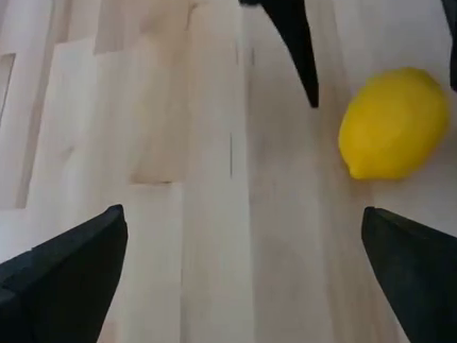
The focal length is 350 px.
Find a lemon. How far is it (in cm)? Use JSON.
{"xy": [393, 122], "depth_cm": 17.2}
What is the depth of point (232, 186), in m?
0.233
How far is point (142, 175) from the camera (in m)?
0.252
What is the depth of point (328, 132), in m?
0.228
